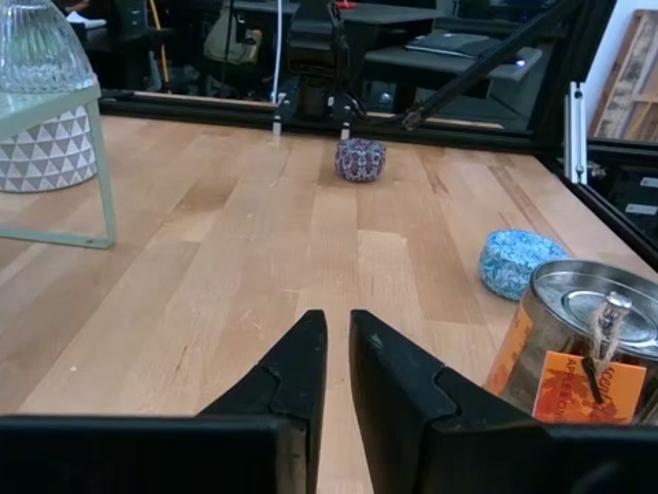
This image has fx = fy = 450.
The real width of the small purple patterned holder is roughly 0.06 meters.
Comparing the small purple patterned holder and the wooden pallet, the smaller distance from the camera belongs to the small purple patterned holder.
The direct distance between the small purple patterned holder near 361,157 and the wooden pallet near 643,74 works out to 3.90 meters.
